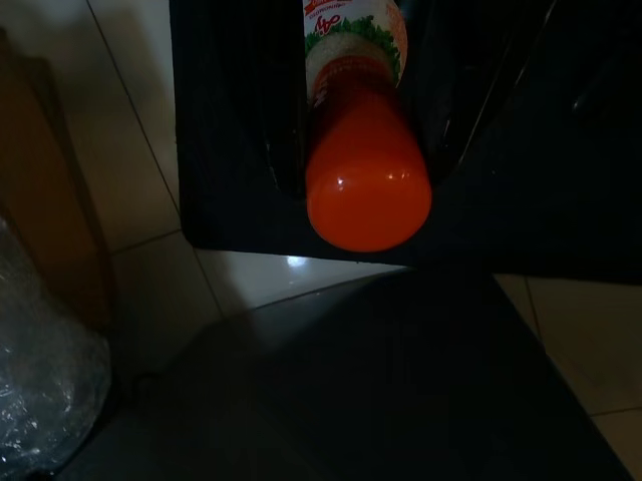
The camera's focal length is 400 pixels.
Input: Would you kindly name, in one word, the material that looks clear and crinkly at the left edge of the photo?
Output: Plastic
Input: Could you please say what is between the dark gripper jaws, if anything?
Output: A bottle with an orange-red cap
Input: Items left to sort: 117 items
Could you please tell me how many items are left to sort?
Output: There are 117 items left to sort.
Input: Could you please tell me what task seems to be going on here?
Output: Handling a container
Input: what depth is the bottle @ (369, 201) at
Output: about 2.9in
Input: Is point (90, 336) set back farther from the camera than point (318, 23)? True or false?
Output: true
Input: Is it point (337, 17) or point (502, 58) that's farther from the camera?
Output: point (337, 17)
